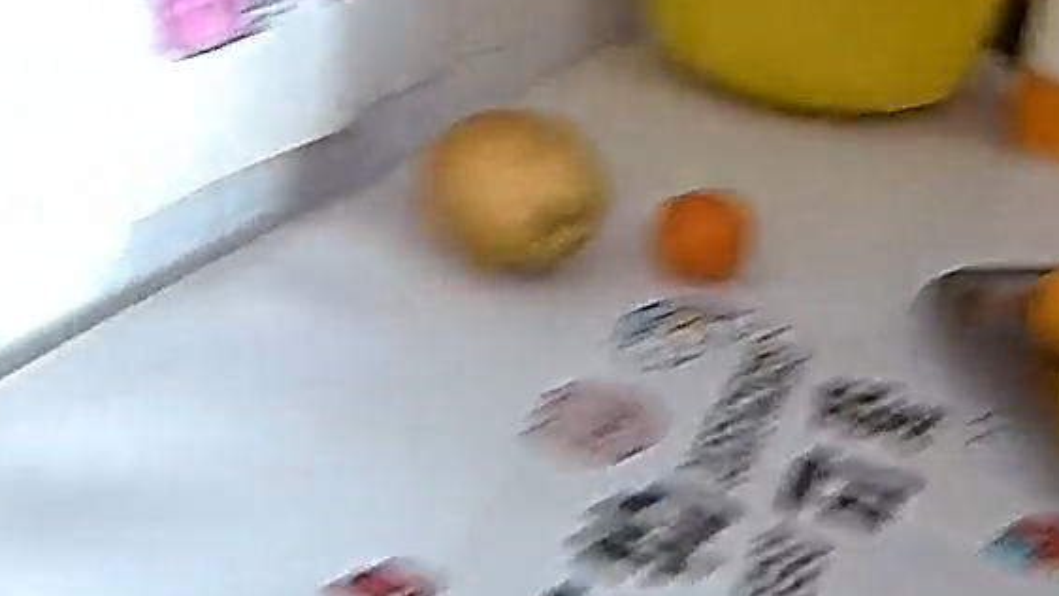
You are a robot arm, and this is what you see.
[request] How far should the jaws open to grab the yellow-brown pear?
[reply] 2.5 inches
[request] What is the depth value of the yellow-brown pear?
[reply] 16.7 inches
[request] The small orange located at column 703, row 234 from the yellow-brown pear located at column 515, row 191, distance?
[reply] 2.7 inches
